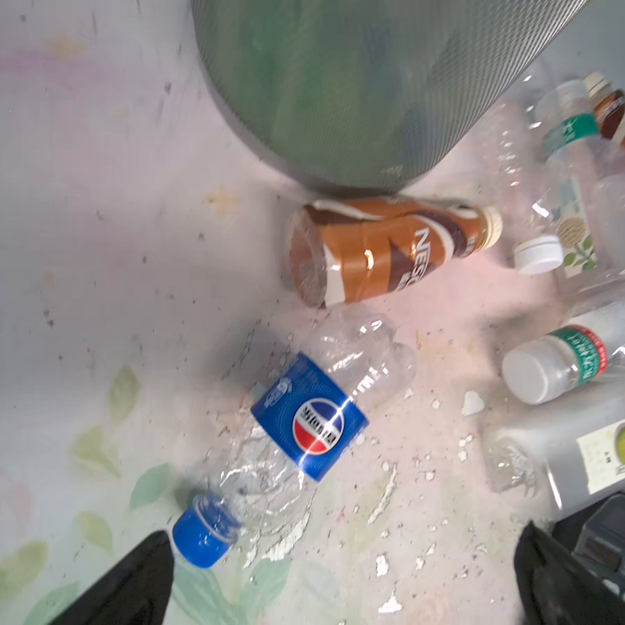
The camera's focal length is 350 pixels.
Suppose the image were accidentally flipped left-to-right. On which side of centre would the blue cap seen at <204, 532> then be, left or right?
right
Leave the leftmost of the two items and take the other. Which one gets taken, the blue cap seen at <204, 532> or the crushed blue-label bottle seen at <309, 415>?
the crushed blue-label bottle
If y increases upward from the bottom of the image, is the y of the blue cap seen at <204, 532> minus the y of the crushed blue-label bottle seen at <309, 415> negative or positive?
negative
